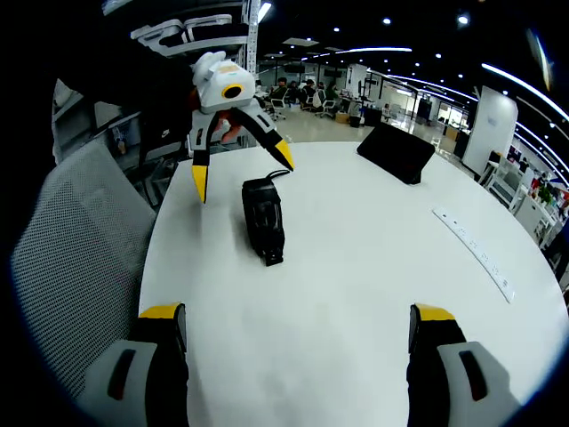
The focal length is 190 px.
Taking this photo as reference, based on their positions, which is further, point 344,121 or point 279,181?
point 344,121

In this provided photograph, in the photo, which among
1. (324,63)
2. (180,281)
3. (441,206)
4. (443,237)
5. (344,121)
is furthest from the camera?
(324,63)

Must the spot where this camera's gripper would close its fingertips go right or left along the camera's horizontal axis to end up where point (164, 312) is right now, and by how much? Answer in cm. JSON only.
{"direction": "left", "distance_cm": 7.7}

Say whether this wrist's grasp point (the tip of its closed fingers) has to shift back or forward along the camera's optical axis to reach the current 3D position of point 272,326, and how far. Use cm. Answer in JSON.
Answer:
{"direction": "forward", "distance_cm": 5.5}

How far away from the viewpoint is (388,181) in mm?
437

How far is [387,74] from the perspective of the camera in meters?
4.21

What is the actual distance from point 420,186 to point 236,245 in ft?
1.62

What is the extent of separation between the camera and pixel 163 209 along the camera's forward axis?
13.02 inches

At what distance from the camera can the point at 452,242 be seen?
27.6 cm

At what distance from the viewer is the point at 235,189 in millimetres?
382

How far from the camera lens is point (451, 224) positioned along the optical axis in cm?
31.7

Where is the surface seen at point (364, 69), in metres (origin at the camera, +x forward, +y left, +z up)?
(4.340, -2.328, 4.775)

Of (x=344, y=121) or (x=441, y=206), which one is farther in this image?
(x=344, y=121)

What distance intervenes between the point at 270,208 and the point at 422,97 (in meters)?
6.86

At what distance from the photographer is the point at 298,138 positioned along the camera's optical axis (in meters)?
3.00

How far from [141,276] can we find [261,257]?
0.21 m

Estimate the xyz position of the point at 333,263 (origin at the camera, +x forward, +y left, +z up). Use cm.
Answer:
(24.8, -5.7, -6.2)

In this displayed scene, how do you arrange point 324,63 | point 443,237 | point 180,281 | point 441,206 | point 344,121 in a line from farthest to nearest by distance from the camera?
point 324,63
point 344,121
point 441,206
point 443,237
point 180,281

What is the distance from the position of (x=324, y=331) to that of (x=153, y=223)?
355 millimetres

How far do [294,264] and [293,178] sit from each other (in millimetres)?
234

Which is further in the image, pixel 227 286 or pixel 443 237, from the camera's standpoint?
pixel 443 237

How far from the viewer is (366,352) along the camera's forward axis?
154 millimetres

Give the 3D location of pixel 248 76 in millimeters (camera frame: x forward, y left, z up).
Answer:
(178, 52, 172)

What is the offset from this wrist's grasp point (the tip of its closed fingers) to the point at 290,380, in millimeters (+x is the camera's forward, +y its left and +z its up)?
(9, 5, -96)

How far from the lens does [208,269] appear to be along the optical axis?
0.23 meters

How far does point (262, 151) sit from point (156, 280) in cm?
46.5

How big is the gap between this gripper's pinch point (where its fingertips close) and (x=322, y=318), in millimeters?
86
